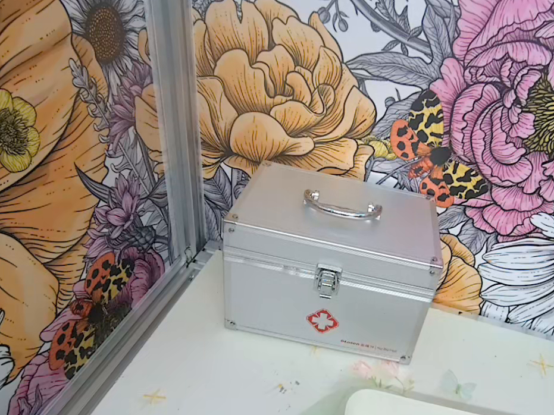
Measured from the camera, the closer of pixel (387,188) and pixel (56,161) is pixel (56,161).
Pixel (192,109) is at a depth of 0.618 m.
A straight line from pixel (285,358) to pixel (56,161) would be 0.315 m long.
